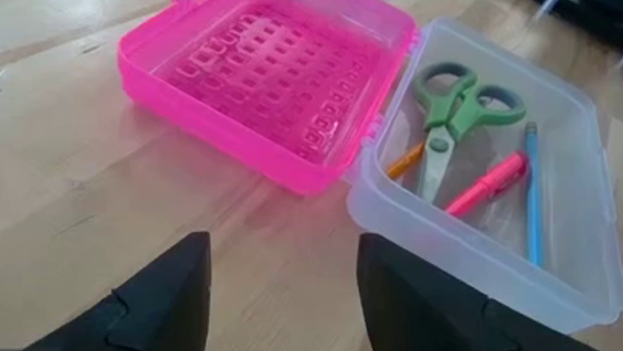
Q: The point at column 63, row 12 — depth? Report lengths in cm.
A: approximately 29.1 cm
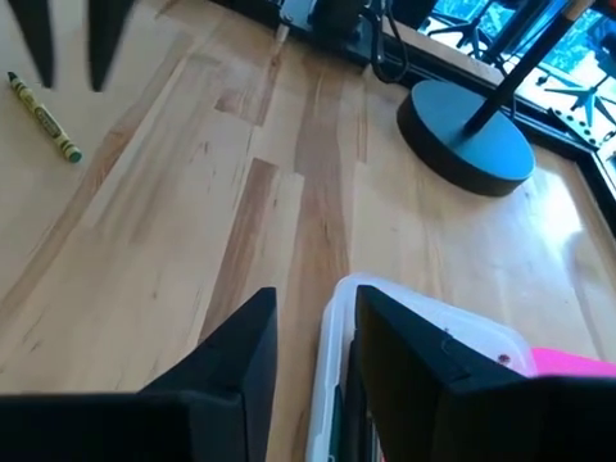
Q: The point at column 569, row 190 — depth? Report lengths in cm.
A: approximately 51.8 cm
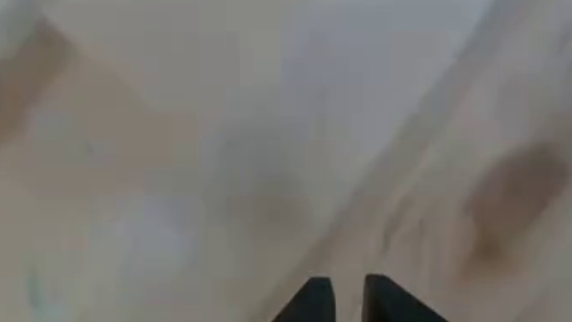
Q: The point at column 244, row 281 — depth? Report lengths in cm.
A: approximately 12.4 cm
